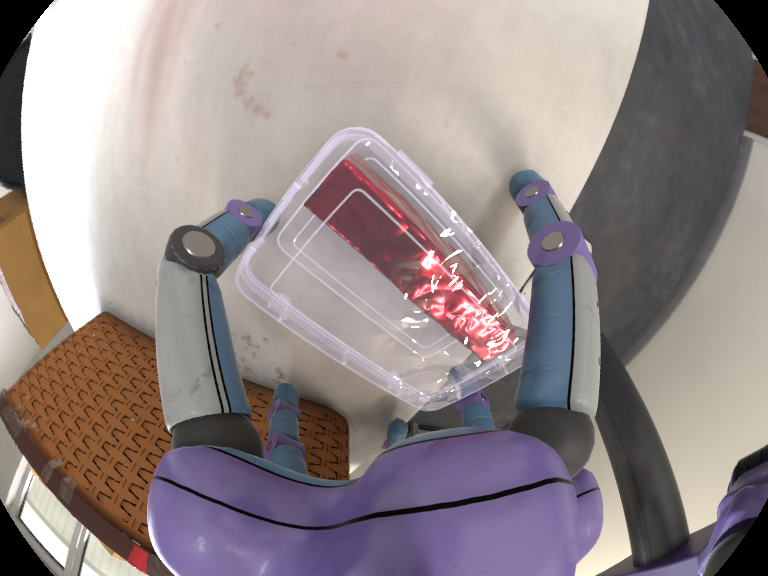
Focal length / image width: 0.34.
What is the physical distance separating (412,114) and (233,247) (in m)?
0.12

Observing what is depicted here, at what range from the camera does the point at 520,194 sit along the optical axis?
11.0 centimetres

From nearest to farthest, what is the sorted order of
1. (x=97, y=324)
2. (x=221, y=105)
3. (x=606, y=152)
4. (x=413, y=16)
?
(x=413, y=16) < (x=221, y=105) < (x=97, y=324) < (x=606, y=152)

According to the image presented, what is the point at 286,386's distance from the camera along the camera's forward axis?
201mm

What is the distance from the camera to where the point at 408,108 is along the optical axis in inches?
4.81

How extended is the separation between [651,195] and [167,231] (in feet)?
5.14

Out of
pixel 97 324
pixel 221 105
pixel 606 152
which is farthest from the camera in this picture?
pixel 606 152

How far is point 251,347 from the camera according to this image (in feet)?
0.80

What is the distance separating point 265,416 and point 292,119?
27.8 centimetres

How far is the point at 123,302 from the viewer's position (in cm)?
23.4

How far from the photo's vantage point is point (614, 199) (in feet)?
2.52

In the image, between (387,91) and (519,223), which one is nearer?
(387,91)

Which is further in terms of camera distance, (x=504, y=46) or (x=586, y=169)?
(x=586, y=169)

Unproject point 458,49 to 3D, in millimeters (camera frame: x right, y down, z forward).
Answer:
(41, -131, 99)

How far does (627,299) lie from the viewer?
3.401ft

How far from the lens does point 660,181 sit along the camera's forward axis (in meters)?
0.66

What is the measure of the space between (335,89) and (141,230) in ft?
0.72

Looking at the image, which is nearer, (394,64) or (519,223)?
(394,64)

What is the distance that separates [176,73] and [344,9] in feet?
0.41

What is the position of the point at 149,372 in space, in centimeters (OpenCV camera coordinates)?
(-28.2, 10.2, 21.7)

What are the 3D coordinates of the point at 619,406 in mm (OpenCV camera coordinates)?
(588, 296, 424)

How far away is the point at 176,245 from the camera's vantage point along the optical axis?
6.3cm

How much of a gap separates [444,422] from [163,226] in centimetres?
200.6
